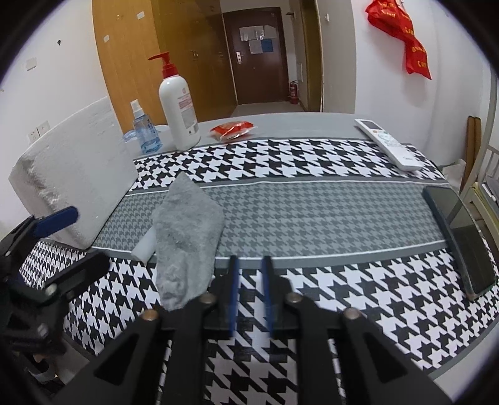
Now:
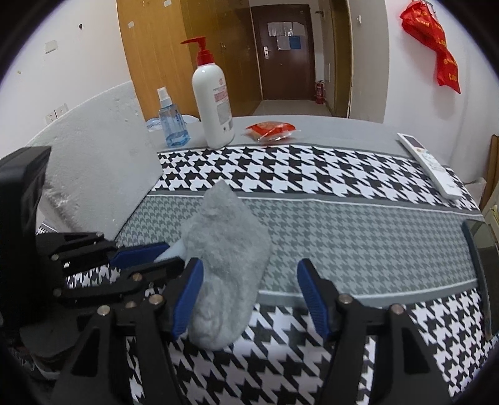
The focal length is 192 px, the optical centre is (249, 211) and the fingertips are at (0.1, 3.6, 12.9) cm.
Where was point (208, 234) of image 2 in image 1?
[172, 216]
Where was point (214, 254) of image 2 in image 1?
[178, 231]
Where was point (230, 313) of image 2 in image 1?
[194, 279]
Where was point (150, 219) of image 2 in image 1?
[128, 214]
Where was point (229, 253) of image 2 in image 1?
[190, 228]
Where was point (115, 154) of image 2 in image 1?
[96, 160]
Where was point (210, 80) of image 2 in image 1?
[175, 90]
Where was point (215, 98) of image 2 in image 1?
[180, 106]
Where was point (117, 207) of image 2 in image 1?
[99, 205]
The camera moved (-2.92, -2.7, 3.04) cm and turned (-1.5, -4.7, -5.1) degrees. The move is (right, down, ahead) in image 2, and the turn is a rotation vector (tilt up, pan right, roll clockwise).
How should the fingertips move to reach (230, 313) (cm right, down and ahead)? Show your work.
In image 1: (194, 279)
Lens distortion: too large to triangulate
Depth ≈ 12.0 cm
Right of the camera ≈ -1.3 cm
Down from the camera ≈ 7.1 cm
From the fingertips = (right, down, depth) − fingertips = (-1.3, 7.1, 12.0) − (0.1, 3.6, 12.9) = (-1.4, 3.5, -0.9) cm
Between the fingers? no
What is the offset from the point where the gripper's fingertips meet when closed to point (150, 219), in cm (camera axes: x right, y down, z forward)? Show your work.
In image 1: (128, 214)
Lens distortion: too large to triangulate
Depth ≈ 21.2 cm
Right of the camera ≈ -12.2 cm
Down from the camera ≈ 0.9 cm
From the fingertips = (right, down, depth) − fingertips = (-12.2, 0.9, 21.2) − (0.1, 3.6, 12.9) = (-12.3, -2.7, 8.3) cm
Between the fingers? no
